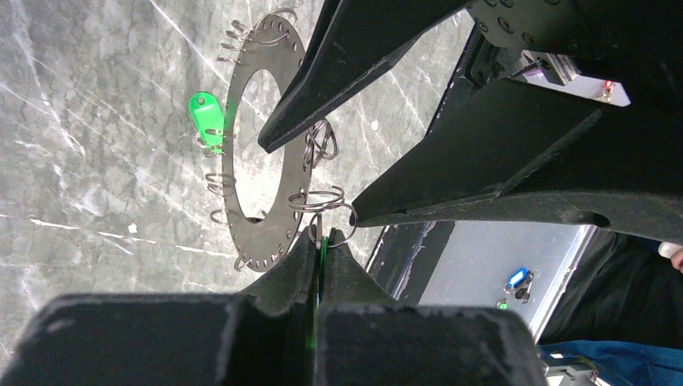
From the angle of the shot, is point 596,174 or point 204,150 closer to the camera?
point 596,174

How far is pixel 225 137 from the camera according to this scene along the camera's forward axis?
293mm

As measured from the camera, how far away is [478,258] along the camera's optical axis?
0.542 metres

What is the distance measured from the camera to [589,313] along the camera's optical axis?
35.24 inches

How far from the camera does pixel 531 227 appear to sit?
597 millimetres

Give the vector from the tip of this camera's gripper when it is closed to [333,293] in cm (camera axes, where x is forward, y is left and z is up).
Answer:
(-6.9, -0.5, -0.5)

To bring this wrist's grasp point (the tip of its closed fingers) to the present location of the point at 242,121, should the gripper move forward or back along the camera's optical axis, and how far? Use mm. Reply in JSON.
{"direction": "forward", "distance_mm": 147}

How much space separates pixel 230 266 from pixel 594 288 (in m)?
0.964

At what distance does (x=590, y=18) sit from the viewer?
0.072 metres

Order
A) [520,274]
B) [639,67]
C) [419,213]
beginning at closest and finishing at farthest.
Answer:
[639,67] < [419,213] < [520,274]

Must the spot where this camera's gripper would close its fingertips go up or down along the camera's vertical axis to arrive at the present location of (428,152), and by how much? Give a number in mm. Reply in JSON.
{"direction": "up", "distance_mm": 33}

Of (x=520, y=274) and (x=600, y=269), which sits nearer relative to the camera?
(x=520, y=274)

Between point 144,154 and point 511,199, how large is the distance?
26.7cm

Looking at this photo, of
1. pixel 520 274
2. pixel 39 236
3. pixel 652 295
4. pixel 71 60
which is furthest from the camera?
pixel 652 295

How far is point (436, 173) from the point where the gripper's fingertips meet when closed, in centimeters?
5.8

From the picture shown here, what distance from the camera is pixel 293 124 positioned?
4.01 inches

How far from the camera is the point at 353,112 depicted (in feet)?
1.145

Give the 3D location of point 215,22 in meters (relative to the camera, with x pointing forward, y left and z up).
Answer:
(0.263, 0.096, 0.132)

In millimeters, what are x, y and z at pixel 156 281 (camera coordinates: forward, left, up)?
(303, 161, -76)

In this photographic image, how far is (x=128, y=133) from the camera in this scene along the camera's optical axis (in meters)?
0.257

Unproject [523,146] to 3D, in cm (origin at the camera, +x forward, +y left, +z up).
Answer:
(9.1, -4.8, 1.3)

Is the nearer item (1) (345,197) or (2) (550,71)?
(2) (550,71)

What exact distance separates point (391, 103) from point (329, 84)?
0.971 feet

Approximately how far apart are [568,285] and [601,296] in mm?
126

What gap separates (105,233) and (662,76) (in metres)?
0.325

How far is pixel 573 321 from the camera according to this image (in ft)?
3.034
